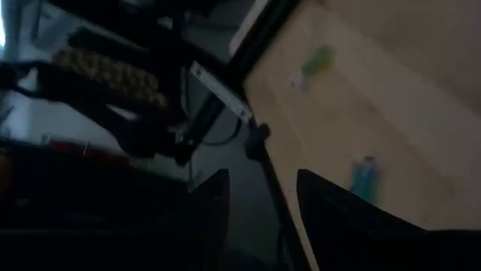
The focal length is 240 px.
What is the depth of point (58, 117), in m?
4.26
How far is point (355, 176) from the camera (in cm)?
23.6
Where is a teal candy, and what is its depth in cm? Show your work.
Pixel: (366, 175)
Opposite edges: (352, 178), (376, 180)
Size in the image = √((376 - 352)² + (180 - 178)²) = 24 px
Physical size ≈ 2.1 cm
Depth = focal length × physical size / size in the image = 240 × 2.1 / 24 = 21.0 cm
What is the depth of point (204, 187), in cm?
8.3
